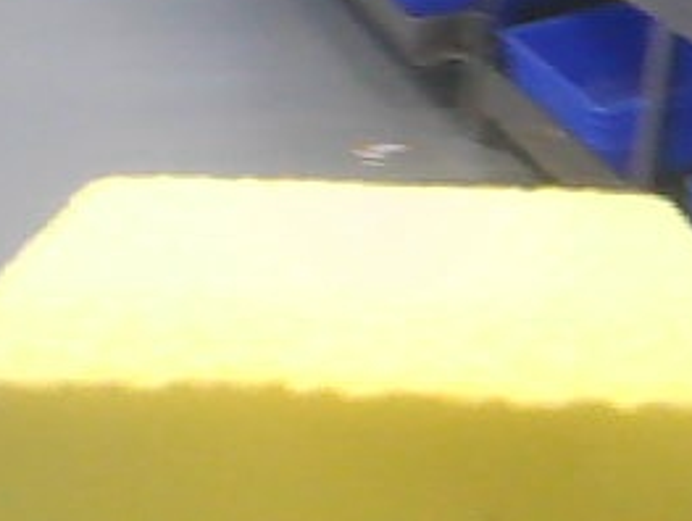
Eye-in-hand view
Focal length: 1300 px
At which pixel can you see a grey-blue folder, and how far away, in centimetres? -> There isn't a grey-blue folder in this view.
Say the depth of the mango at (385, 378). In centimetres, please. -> This photo doesn't show any mango.
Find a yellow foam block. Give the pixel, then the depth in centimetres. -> (364, 503), 7.3 cm
